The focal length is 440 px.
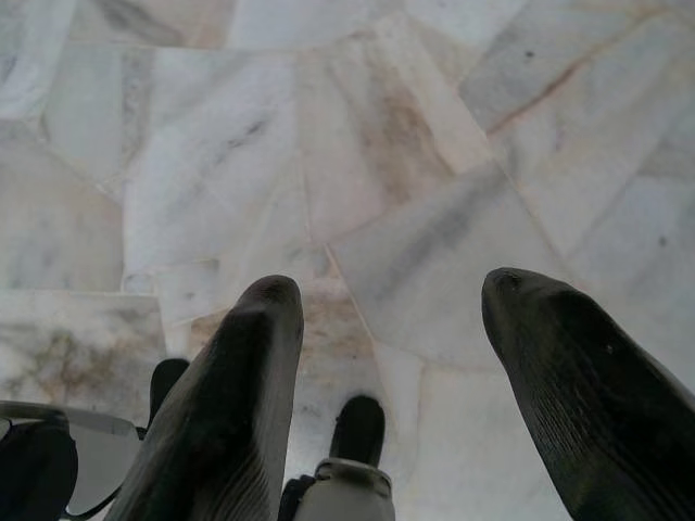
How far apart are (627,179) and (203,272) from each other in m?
0.70

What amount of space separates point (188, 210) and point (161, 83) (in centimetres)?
25.8

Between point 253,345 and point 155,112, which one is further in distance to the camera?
point 155,112

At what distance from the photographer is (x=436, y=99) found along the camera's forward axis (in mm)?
748

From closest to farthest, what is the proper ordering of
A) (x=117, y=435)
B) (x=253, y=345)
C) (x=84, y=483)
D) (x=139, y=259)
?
(x=253, y=345), (x=84, y=483), (x=117, y=435), (x=139, y=259)

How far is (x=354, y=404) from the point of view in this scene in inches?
25.93

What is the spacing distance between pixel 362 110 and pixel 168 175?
1.157ft

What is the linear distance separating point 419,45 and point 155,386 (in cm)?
71.9

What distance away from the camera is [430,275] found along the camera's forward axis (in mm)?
688

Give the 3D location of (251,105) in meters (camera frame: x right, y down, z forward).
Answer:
(-0.169, -0.274, 0.774)

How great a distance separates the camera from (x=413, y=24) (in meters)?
0.78

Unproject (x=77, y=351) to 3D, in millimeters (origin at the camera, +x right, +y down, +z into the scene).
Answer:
(-438, 146, 713)

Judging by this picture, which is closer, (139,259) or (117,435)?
(117,435)

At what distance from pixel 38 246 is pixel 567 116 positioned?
927 millimetres

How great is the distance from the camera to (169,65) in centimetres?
80.8

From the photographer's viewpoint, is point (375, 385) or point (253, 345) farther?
point (375, 385)

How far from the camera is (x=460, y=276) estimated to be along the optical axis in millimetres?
685

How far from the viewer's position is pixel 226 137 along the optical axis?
76.5 centimetres

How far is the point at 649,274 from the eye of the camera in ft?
2.23

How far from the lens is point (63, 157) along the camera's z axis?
787mm

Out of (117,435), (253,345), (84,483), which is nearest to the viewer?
(253,345)

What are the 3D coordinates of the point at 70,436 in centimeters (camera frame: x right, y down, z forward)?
(-21.7, 13.7, 34.5)

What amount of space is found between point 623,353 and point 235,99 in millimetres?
814
